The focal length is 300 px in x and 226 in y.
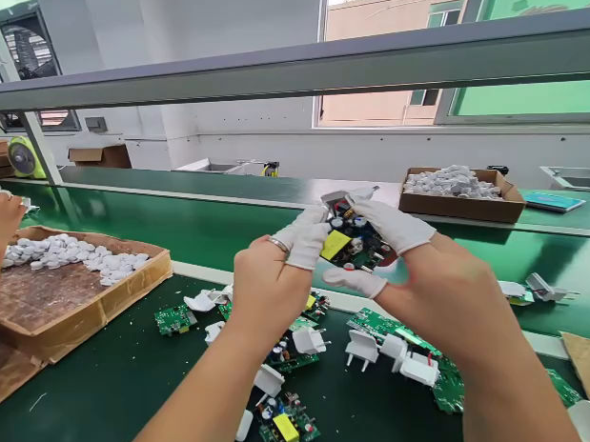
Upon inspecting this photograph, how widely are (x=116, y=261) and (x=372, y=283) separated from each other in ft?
1.697

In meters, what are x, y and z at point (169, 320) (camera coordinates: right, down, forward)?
(-0.179, 0.188, 0.406)

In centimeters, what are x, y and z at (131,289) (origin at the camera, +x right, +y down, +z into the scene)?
(-25.7, 14.4, 43.4)

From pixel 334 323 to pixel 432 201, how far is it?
60.5cm

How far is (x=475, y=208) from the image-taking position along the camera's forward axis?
0.857 metres

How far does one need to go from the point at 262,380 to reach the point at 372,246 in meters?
0.249

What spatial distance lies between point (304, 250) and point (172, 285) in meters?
0.414

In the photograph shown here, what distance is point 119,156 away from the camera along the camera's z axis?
2.565 m

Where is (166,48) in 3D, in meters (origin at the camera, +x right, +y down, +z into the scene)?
(-0.833, -1.500, 1.764)

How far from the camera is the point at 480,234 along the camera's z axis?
0.887 m

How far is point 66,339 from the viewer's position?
0.346 meters

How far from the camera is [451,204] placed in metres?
0.874

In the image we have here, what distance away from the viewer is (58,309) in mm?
426

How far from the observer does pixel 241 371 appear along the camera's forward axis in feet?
0.621

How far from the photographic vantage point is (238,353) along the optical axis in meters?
0.188

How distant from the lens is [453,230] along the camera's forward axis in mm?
903
